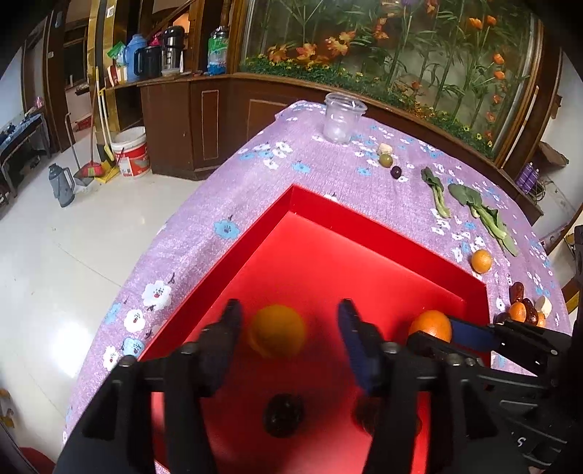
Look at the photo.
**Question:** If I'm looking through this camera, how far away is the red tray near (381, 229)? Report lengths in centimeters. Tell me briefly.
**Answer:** Its depth is about 19.7 centimetres.

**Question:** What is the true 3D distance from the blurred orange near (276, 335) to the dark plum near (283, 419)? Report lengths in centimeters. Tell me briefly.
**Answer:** Just about 4.9 centimetres.

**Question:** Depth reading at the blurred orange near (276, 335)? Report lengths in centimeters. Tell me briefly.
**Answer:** I'd estimate 12.0 centimetres.

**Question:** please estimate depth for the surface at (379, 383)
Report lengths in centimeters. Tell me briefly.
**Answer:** Somewhere near 6.2 centimetres.

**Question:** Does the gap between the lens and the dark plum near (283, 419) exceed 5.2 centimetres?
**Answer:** Yes

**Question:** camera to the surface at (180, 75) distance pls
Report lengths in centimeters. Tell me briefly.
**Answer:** Depth: 92.7 centimetres.

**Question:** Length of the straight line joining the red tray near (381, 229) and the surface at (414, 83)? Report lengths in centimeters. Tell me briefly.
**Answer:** Around 130.0 centimetres, point to point.

